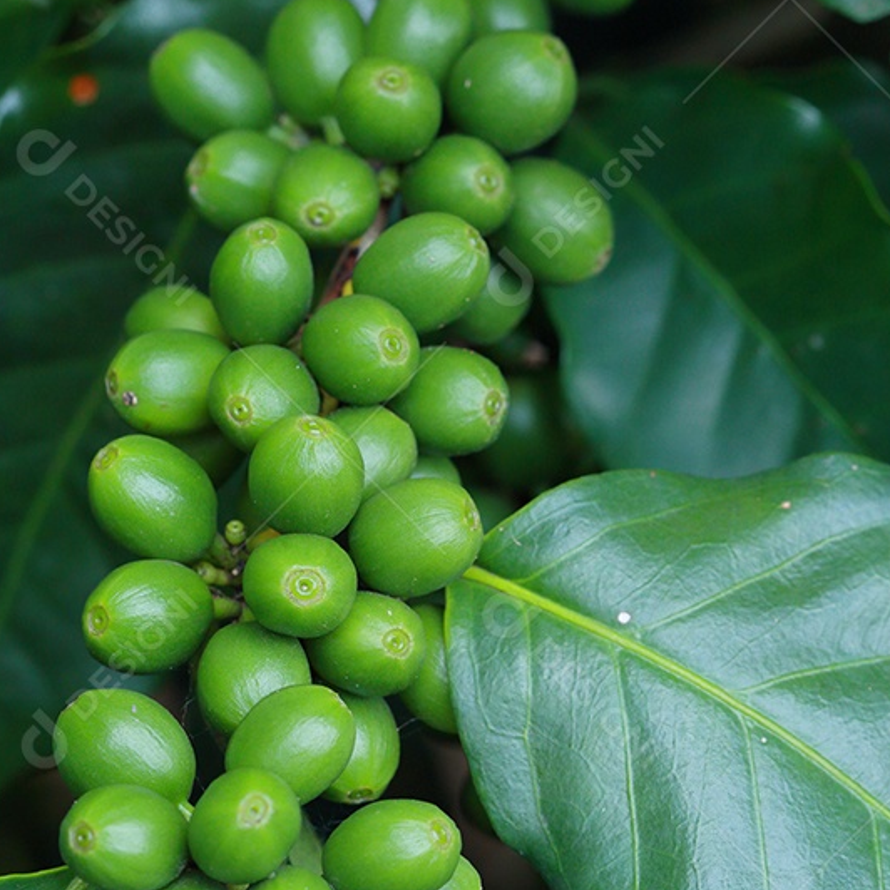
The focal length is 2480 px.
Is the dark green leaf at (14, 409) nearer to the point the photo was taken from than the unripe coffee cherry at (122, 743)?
no
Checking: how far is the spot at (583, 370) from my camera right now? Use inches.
approx. 12.0 in
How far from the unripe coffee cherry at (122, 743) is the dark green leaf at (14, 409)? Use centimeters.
approx. 10.5 cm
